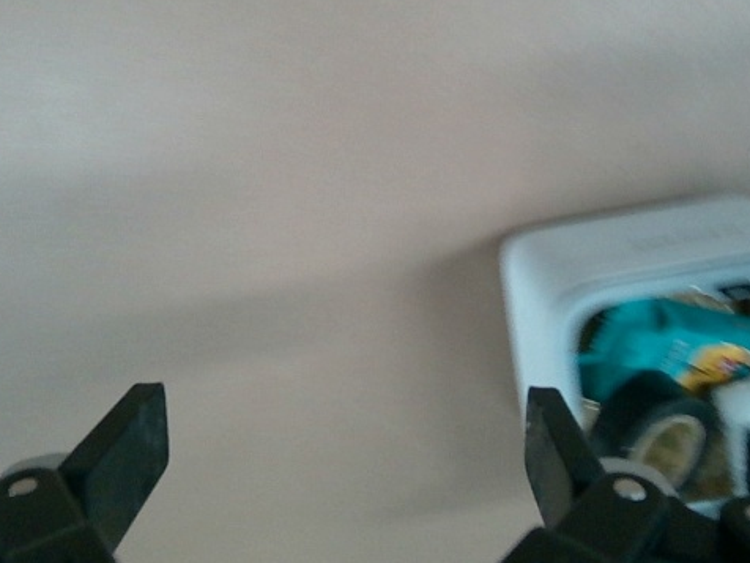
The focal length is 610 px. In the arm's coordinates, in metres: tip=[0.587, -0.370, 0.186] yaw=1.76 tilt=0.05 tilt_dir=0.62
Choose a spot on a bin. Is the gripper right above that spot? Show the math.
Bin: at (634, 259)
Where the gripper would land: (359, 259)
Offset right in the image: about 0.116 m
Offset up in the image: about 0.022 m
Image right, in the arm's axes = (cos(yaw), sin(yaw)) = (cos(1.76), sin(1.76)) = (-0.188, 0.982)
Image up, in the arm's axes = (-sin(yaw), cos(yaw)) = (-0.982, -0.188)
Move = offset right * image right + offset up * image up = 0.116 * (-0.188, 0.982) + 0.022 * (-0.982, -0.188) = (-0.043, 0.110) m
Goal = tip + move = (0.587, -0.370) + (-0.043, 0.110) = (0.544, -0.260) m
Length of the move = sqrt((-0.043)^2 + 0.110^2) = 0.118 m
Lined up (within 0.02 m)? 0.118 >= 0.02, so no
